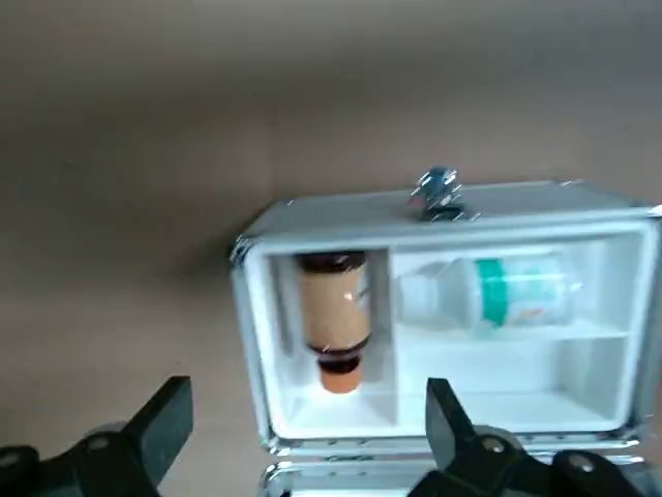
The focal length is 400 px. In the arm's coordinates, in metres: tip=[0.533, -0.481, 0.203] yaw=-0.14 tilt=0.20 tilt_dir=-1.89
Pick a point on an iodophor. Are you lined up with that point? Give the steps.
Iodophor: pixel (337, 304)
Spot straight below the gripper: (326, 295)
Offset right in the picture ~ 0.007 m
Offset up in the picture ~ -0.006 m
Picture right, in the arm's axes = (cos(yaw), sin(yaw)) = (cos(-0.14), sin(-0.14)) = (0.990, -0.140)
Picture up, in the arm's axes = (-sin(yaw), cos(yaw)) = (0.140, 0.990)
Move = offset right * picture right + offset up * picture up = 0.007 * (0.990, -0.140) + (-0.006) * (0.140, 0.990) = (0.006, -0.007) m
New position = tip + move = (0.533, -0.481) + (0.006, -0.007) = (0.539, -0.488) m
Length of the move = sqrt(0.006**2 + (-0.007)**2) = 0.009 m
Lined up (within 0.02 m)? 0.009 < 0.02, so yes
